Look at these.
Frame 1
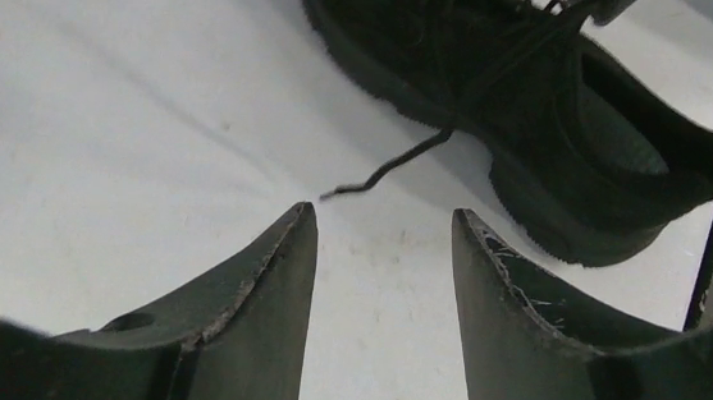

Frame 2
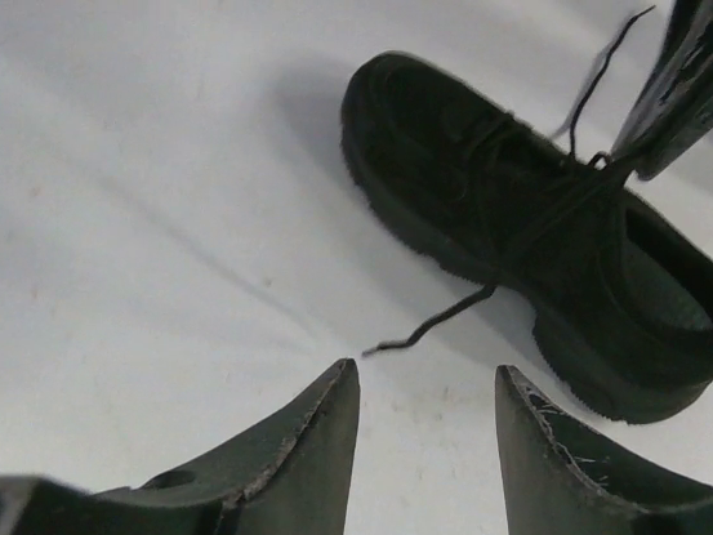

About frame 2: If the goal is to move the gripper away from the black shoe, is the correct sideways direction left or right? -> Left
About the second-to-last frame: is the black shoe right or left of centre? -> Right
